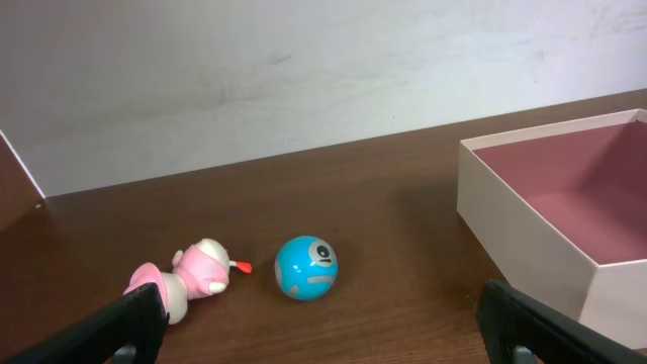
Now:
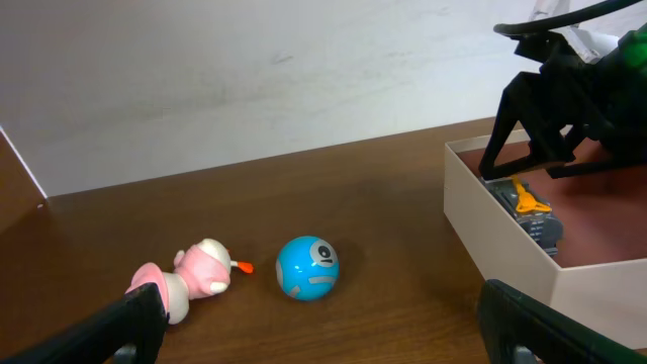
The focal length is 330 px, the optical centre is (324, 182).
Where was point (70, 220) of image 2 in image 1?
[68, 221]
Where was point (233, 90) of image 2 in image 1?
[231, 90]
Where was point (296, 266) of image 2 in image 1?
[295, 266]
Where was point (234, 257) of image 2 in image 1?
[232, 257]
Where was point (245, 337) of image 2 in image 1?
[243, 337]
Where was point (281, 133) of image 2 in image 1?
[280, 133]
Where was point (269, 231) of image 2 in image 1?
[268, 230]
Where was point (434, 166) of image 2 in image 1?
[432, 165]
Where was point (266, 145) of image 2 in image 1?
[265, 144]
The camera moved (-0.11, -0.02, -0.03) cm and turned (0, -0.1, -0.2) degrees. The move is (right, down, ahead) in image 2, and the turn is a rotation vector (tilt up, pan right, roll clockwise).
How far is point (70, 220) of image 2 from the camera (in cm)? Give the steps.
Match in image 1: (68, 221)
Lens distortion: small
With the camera's turn undone = (68, 221) rotated by (0, 0.1, 0.2) degrees = (69, 220)
Parallax in x = 69 - 70 = -1 px, too small to triangulate
Depth: about 55.1 cm
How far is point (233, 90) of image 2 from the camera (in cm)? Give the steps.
Match in image 1: (231, 90)
Lens distortion: small
With the camera's turn undone = (231, 90) rotated by (0, 0.1, 0.2) degrees = (232, 90)
Parallax in x = 232 - 233 = -1 px, too small to triangulate
Depth: about 57.4 cm
